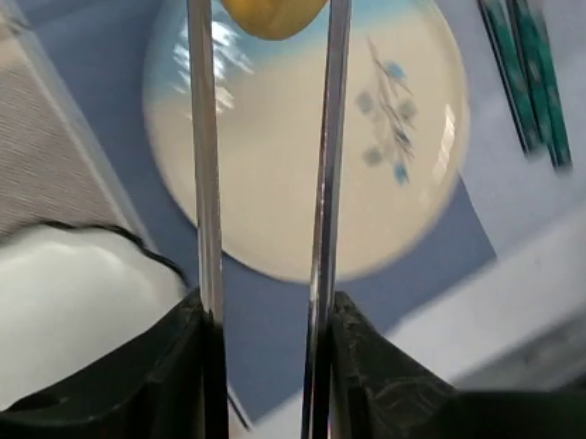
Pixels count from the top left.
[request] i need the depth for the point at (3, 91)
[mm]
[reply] 280 millimeters
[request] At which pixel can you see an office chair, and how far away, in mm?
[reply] I'd need a view that shows the office chair, and this one doesn't.
